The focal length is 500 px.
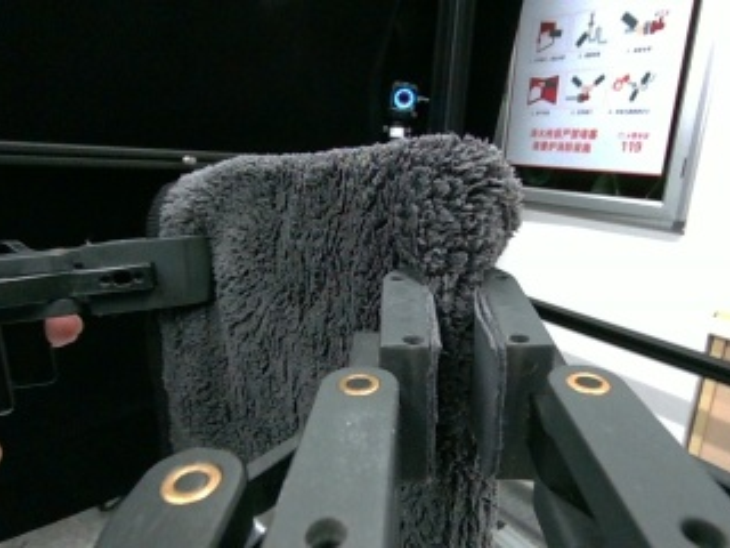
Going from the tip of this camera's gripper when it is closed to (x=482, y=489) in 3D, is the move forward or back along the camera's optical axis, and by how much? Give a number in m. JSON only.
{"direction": "back", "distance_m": 0.021}

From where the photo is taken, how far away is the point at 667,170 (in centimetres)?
118.0

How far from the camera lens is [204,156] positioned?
1109mm

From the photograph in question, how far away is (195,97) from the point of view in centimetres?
112.3

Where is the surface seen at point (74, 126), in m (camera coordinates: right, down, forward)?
(-0.562, -0.286, 1.003)

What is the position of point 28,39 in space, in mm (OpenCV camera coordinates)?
(-597, -418, 927)

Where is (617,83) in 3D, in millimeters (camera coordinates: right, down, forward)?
(655, -495, 1234)

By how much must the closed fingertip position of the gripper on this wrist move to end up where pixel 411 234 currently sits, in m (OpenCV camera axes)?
(-0.007, -0.015, -0.004)

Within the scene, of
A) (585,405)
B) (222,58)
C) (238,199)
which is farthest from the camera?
(222,58)

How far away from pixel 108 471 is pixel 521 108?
154.2 centimetres

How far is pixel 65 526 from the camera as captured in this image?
139.3 centimetres

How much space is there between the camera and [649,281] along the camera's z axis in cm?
124.7

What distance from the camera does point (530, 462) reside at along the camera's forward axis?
81 mm

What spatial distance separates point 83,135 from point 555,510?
1152 mm

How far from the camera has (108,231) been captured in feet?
3.593

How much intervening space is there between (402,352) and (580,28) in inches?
58.67

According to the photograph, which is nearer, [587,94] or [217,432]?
[217,432]

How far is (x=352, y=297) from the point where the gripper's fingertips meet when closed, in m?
0.024

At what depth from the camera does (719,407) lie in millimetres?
1184

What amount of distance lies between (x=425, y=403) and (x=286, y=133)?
4.199ft

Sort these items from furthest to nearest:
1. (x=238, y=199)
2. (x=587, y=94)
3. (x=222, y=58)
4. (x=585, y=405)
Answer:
(x=587, y=94), (x=222, y=58), (x=238, y=199), (x=585, y=405)

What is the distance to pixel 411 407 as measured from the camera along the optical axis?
77mm

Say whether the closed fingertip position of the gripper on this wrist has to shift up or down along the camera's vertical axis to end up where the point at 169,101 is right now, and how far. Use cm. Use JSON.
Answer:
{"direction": "up", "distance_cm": 37.7}

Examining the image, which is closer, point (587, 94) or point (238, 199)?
point (238, 199)

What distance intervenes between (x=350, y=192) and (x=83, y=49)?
42.40 inches

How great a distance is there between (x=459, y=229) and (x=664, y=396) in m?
1.434

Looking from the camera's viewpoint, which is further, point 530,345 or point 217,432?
point 217,432
